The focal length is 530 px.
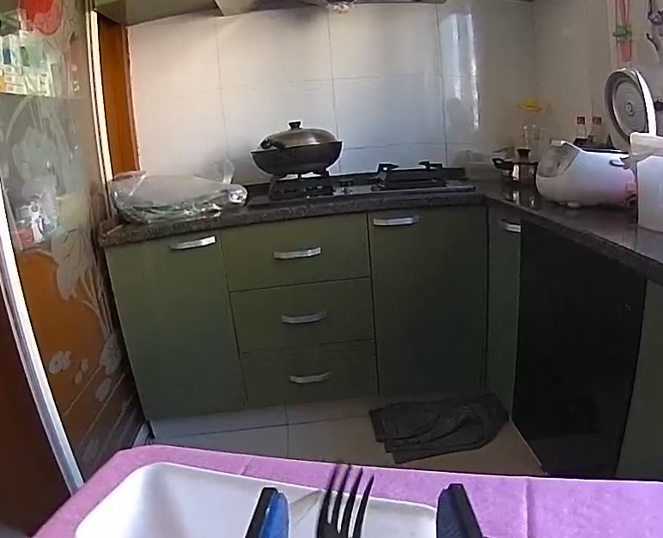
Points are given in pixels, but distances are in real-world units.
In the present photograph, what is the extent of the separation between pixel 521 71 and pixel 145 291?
177.9 centimetres

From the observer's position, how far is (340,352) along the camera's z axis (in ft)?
5.940

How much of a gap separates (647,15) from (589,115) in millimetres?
472

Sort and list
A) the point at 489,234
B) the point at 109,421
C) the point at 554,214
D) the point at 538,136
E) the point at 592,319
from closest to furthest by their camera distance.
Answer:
the point at 592,319, the point at 554,214, the point at 109,421, the point at 489,234, the point at 538,136

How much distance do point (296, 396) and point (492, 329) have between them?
733 mm

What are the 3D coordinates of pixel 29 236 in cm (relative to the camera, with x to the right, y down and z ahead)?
(-79.2, -12.1, 124.0)

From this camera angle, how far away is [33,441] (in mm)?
1204

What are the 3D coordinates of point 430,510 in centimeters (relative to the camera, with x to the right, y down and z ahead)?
(3.7, 8.8, 17.7)

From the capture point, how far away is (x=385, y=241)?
5.622 feet

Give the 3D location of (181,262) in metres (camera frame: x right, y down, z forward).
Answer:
(-0.487, -0.034, 1.689)

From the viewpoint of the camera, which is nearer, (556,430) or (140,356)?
(556,430)

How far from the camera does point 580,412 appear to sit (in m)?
1.132

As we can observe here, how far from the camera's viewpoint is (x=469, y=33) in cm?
208.6

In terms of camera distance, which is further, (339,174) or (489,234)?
(339,174)

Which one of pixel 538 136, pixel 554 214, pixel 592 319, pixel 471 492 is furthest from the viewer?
pixel 538 136

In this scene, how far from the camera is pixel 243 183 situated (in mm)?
2132

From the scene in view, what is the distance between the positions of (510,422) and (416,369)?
395 mm

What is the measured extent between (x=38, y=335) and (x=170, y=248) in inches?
21.97

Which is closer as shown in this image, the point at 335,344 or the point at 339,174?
the point at 335,344

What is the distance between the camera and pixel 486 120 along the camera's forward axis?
85.48 inches

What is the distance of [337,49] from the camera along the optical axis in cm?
207.7

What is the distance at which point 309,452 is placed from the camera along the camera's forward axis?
1.706 m

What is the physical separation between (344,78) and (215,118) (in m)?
0.545
